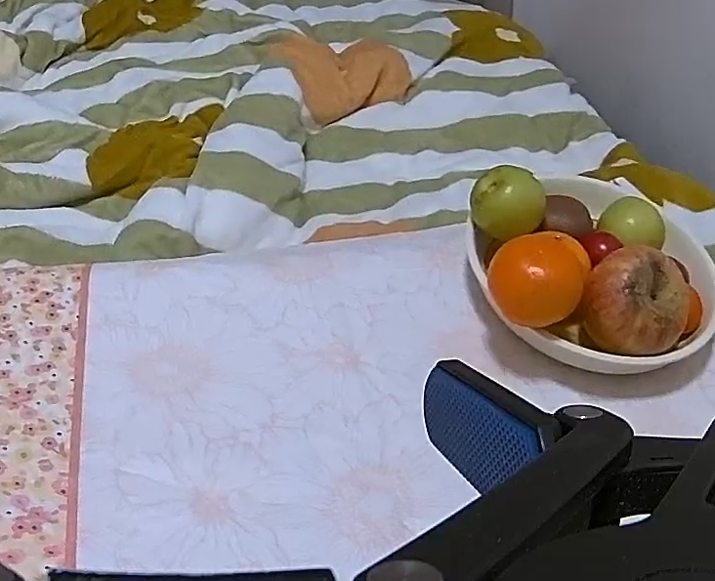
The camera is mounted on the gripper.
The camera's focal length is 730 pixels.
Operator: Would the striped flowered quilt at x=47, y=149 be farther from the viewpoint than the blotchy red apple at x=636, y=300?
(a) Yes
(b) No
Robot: (a)
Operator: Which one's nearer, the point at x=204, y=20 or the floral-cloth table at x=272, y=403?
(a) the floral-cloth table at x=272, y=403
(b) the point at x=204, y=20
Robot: (a)
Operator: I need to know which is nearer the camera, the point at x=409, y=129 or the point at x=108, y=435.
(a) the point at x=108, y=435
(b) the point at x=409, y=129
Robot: (a)
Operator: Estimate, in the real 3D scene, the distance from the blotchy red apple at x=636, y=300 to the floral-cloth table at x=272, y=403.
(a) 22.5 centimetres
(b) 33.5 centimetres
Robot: (a)
